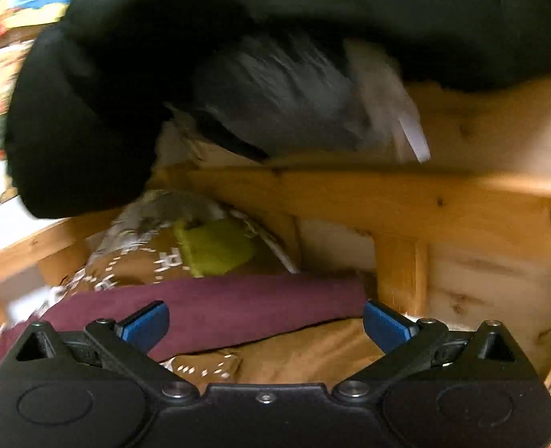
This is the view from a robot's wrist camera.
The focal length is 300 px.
Would you say the spot @ <223, 303> or the bedspread @ <135, 267> is farther from the camera? Tell me briefly. Answer: Looks like the bedspread.
Which is more close to camera, the surface at <328, 320> or the surface at <222, 257>? Tell me briefly. Answer: the surface at <328, 320>
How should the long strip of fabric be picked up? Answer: Pinch a loose fold of it between the fingers and lift slowly so it doesn't snag.
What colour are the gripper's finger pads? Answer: The gripper's finger pads are blue.
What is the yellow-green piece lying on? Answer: Patterned brown fabric.
